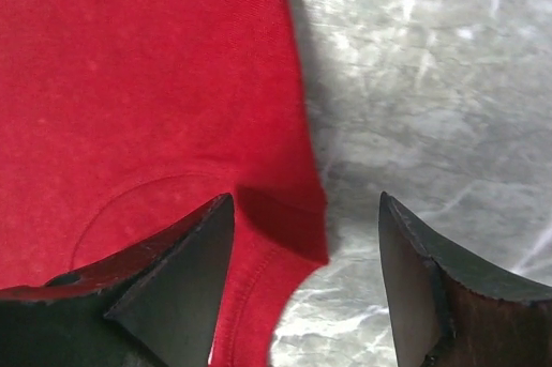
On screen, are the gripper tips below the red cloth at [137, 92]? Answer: yes
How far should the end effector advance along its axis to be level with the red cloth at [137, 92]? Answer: 0.035 m
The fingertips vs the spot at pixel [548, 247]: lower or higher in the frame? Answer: higher
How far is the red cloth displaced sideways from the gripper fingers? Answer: left 0.063 m
